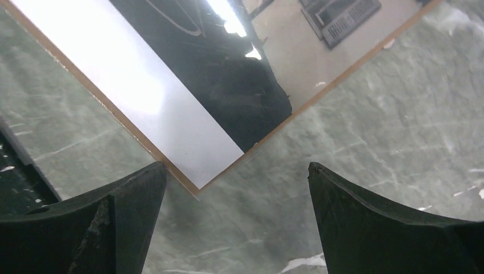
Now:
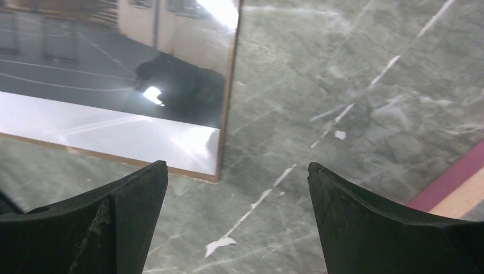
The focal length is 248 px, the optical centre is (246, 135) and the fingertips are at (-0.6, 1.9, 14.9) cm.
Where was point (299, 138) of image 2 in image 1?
[448, 183]
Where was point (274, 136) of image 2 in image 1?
[429, 172]
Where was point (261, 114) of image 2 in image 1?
[431, 145]
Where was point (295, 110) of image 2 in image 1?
[462, 155]
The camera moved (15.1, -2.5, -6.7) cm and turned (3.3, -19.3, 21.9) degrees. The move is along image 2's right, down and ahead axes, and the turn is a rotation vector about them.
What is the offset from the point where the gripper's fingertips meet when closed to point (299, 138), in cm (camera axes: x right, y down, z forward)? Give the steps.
In image 1: (448, 183)
Lens distortion: small
Corrected for the turn = (448, 183) rotated by (-3.3, 19.3, -21.9) degrees = (660, 85)
Disparity in x = 660 - 299 = 361 px
Pixels from centre = 660 - 246 = 414 px
Depth = (focal length × move right - pixels from centre × move ahead) / disparity = (248 × 15.1 - 414 × (-6.7)) / 361 = (3744.8 - (-2773.8)) / 361 = 6518.6 / 361 = 18.1 cm
Right of the camera = (x - centre x) × depth / focal length = (299 - 246) × 18.1 / 248 = 3.9 cm
Down from the camera = (y - centre y) × depth / focal length = (138 - 135) × 18.1 / 248 = 0.2 cm
Offset = (right, down, depth) - fingertips = (3.9, 0.2, 18.1) - (-0.6, 1.9, 14.9) = (4.5, -1.7, 3.2) cm
Is that point where the fingertips would close? no
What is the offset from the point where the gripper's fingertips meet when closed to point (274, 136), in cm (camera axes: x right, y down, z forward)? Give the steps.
In image 1: (429, 172)
Lens distortion: small
Corrected for the turn = (429, 172) rotated by (-3.3, 19.3, -21.9) degrees = (613, 83)
Disparity in x = 613 - 274 = 339 px
Pixels from centre = 613 - 246 = 367 px
Depth = (focal length × move right - pixels from centre × move ahead) / disparity = (248 × 15.1 - 367 × (-6.7)) / 339 = (3744.8 - (-2458.9)) / 339 = 6203.7 / 339 = 18.3 cm
Right of the camera = (x - centre x) × depth / focal length = (274 - 246) × 18.3 / 248 = 2.1 cm
Down from the camera = (y - centre y) × depth / focal length = (136 - 135) × 18.3 / 248 = 0.1 cm
Offset = (right, down, depth) - fingertips = (2.1, 0.1, 18.3) - (-0.6, 1.9, 14.9) = (2.7, -1.8, 3.4) cm
Is that point where the fingertips would close? no
